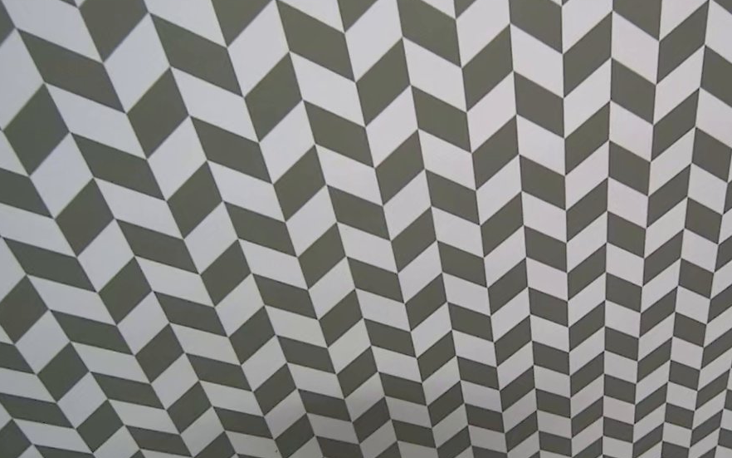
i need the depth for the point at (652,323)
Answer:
31.7 cm.
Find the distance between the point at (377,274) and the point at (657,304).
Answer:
17.2 cm.
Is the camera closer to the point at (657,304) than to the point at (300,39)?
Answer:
Nope.
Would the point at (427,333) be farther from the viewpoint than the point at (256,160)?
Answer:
Yep.
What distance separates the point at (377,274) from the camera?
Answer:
30.1 cm.
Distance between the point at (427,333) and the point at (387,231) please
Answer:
6.6 cm.
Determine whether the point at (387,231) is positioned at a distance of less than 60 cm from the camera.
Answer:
Yep.
